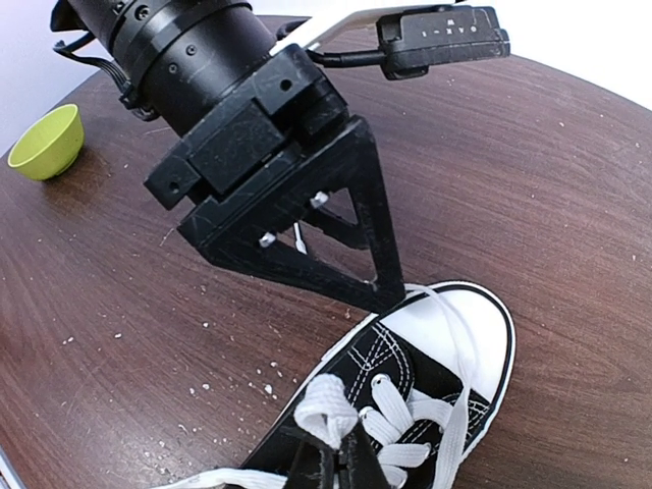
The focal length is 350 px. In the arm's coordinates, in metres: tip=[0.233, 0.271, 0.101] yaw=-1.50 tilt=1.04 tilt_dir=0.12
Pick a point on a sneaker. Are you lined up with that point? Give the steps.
Sneaker: pixel (397, 404)
Spot straight below the gripper: (352, 442)
Error right in the picture: about 0.022 m
Error up in the picture: about 0.012 m
Picture right, in the arm's axes = (cos(yaw), sin(yaw)) = (cos(-1.50), sin(-1.50)) = (0.071, -0.997)
Picture up, in the arm's axes = (-sin(yaw), cos(yaw)) = (0.997, 0.071)
Move = error right * picture right + error up * picture up = 0.022 * (0.071, -0.997) + 0.012 * (0.997, 0.071) = (0.014, -0.021) m
Target = tip + move = (0.233, 0.271) + (0.014, -0.021) = (0.247, 0.250) m
Distance to move = sqrt(0.014^2 + (-0.021)^2) = 0.025 m
Lined up (within 0.02 m)? 0.025 >= 0.02, so no
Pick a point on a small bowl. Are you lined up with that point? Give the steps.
Small bowl: pixel (51, 145)
Spot straight below the gripper: (352, 442)
Error right in the picture: about -0.314 m
Error up in the picture: about 0.248 m
Picture right, in the arm's axes = (cos(yaw), sin(yaw)) = (cos(-1.50), sin(-1.50)) = (0.071, -0.997)
Picture up, in the arm's axes = (-sin(yaw), cos(yaw)) = (0.997, 0.071)
Move = error right * picture right + error up * picture up = -0.314 * (0.071, -0.997) + 0.248 * (0.997, 0.071) = (0.225, 0.331) m
Target = tip + move = (0.233, 0.271) + (0.225, 0.331) = (0.458, 0.602) m
Distance to move = sqrt(0.225^2 + 0.331^2) = 0.400 m
Lined up (within 0.02 m)? 0.400 >= 0.02, so no
